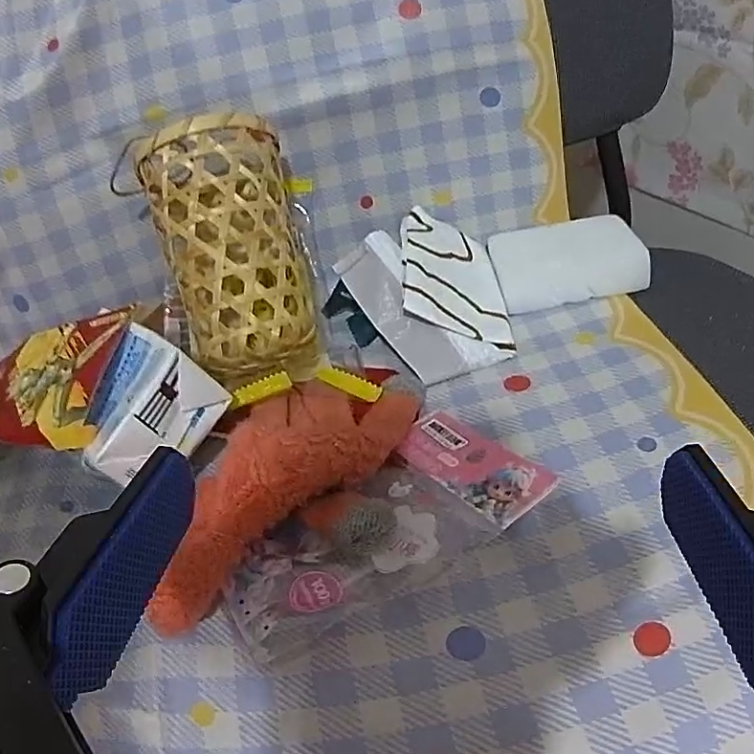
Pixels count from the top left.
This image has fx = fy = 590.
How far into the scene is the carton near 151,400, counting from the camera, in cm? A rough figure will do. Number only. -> 23
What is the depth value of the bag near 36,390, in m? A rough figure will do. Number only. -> 0.27
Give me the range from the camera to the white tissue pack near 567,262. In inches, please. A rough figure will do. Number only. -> 15
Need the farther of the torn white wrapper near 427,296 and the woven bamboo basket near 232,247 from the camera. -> torn white wrapper
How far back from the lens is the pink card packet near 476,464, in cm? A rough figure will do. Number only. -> 26
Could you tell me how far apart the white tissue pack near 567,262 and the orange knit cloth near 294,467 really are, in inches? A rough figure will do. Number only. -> 9
